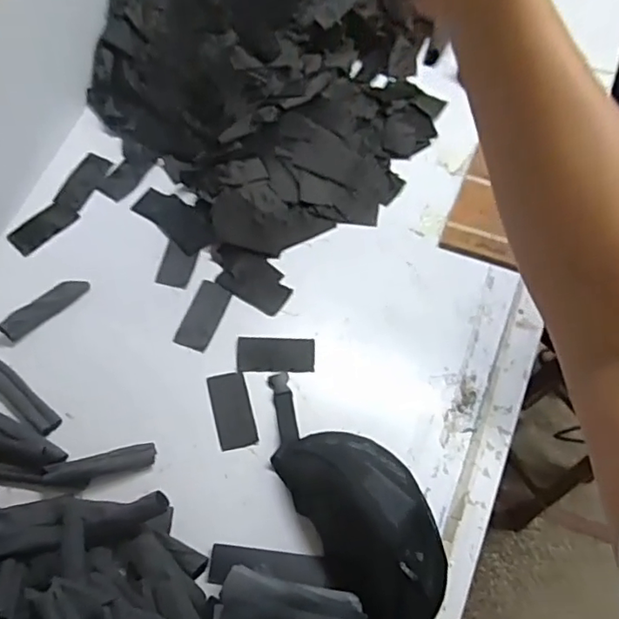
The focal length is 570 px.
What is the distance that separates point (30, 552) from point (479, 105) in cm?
69.1

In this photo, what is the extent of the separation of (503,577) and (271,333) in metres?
1.023

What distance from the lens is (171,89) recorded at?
1.112 m

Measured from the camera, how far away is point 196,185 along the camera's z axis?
3.261ft

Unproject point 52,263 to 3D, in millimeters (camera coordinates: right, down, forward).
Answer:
(-424, -67, 933)

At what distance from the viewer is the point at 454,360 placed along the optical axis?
0.882 meters

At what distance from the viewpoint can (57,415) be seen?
78.5 centimetres

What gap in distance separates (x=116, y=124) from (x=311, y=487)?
76.1cm

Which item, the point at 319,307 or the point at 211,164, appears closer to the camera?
the point at 319,307

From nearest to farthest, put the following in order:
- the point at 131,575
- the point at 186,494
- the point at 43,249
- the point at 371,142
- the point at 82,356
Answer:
the point at 131,575 < the point at 186,494 < the point at 82,356 < the point at 43,249 < the point at 371,142

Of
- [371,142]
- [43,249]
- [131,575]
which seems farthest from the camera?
[371,142]

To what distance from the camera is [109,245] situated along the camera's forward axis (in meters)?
0.963

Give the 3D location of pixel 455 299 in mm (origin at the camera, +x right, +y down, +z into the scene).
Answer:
(224, -2, 944)

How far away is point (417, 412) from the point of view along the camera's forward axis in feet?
2.745

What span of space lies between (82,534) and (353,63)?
0.964 metres

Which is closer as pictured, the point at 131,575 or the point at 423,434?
the point at 131,575

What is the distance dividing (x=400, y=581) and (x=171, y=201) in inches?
27.99

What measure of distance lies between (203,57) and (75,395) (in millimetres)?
619

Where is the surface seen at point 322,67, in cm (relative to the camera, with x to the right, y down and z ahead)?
(1.2, -40.8, 114.3)

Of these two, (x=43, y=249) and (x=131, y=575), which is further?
(x=43, y=249)

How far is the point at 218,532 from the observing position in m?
0.708

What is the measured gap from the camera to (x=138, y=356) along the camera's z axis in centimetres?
85.2

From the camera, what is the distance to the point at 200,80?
1.066m
